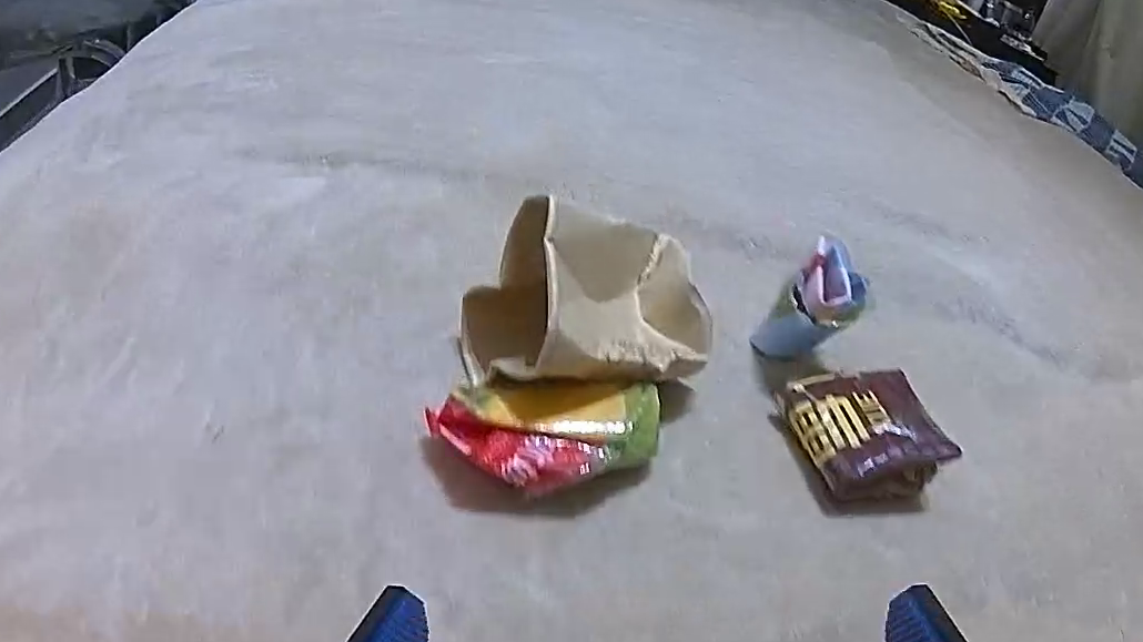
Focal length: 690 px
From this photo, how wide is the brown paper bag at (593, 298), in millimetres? 52 mm
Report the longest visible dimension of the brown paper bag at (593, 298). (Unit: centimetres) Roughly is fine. 8 cm
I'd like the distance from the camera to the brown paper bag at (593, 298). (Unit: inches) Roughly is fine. 8 in
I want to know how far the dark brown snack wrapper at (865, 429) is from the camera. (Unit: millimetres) 240 mm
